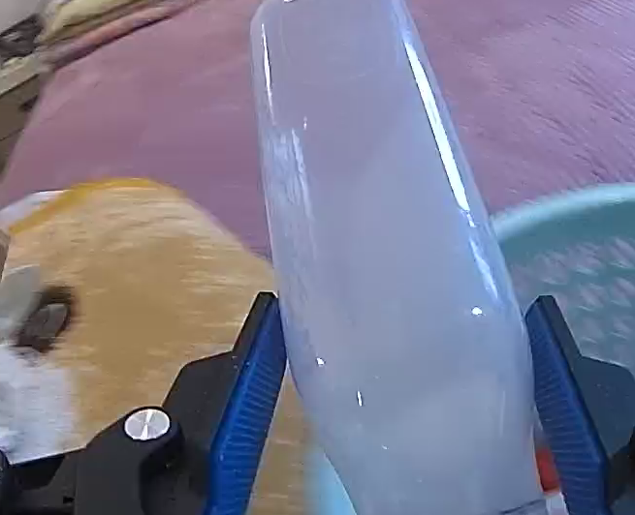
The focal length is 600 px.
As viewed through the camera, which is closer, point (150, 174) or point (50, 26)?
point (150, 174)

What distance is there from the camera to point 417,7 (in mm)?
951

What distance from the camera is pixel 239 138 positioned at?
83.1cm

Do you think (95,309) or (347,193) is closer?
(347,193)

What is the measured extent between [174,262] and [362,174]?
23.8cm

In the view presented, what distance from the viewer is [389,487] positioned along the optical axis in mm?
104

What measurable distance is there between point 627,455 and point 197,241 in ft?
0.98

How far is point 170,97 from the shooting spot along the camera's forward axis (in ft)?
3.38

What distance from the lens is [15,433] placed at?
0.967ft

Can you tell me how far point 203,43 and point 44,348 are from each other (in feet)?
3.24

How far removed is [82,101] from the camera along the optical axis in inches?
47.32

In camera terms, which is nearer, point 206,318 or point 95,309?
point 206,318

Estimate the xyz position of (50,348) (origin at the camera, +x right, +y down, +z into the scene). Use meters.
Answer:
(-0.159, 0.058, 0.329)

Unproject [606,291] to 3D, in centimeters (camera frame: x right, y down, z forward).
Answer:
(16.3, 2.4, 31.4)

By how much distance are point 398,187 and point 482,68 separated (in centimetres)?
69.7

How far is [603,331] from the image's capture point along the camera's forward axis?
33.5 centimetres

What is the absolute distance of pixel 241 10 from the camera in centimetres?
124.9

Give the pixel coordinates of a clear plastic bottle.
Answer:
(388, 276)
